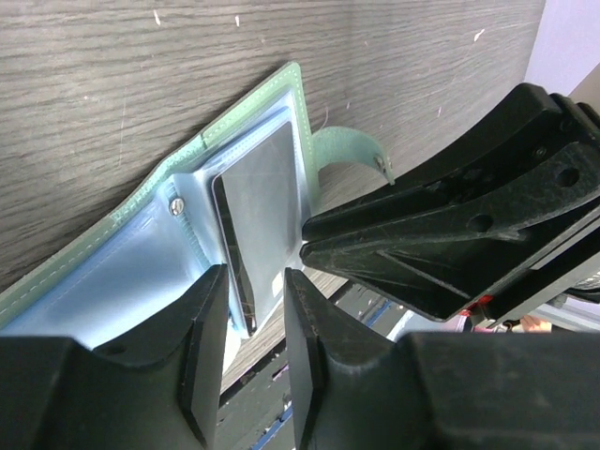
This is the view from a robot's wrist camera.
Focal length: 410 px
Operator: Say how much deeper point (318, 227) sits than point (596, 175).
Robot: 0.056 m.
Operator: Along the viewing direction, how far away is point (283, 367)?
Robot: 0.258 m.
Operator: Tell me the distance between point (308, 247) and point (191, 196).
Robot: 0.072 m.
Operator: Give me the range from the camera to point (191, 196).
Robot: 0.143 m.
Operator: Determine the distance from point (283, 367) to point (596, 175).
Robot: 0.191 m.
